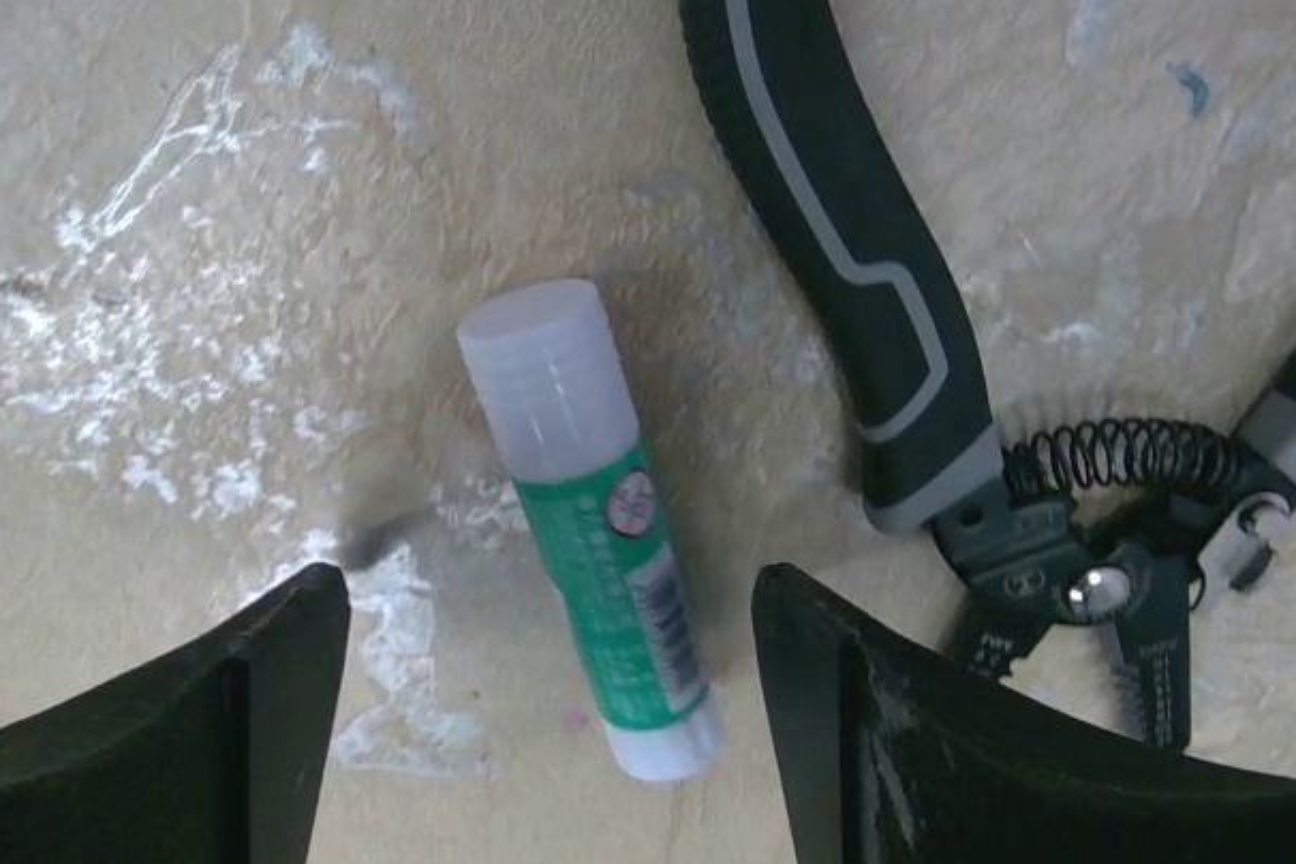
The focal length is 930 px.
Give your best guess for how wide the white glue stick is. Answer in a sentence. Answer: The real-world width of the white glue stick is close to 1.9 cm.
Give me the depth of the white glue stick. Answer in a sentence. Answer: The distance between the lens and the white glue stick is 12.0 cm.
